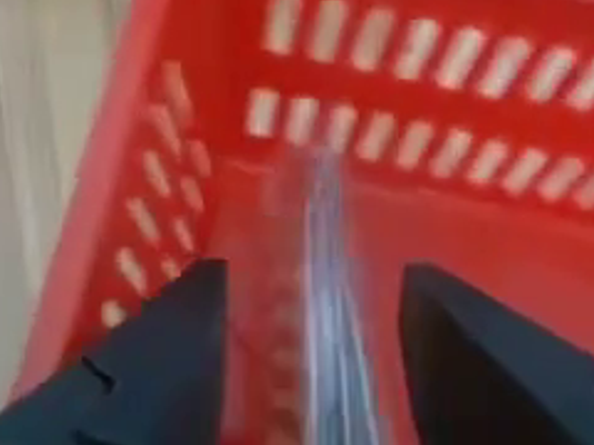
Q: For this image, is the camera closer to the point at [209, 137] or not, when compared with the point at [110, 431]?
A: No.
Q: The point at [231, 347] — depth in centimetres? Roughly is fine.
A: 14 centimetres.
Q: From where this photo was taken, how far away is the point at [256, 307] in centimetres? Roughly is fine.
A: 14 centimetres.
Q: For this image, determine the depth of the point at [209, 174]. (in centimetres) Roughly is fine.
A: 14 centimetres.
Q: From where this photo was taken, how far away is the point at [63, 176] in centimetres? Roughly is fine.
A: 16 centimetres.
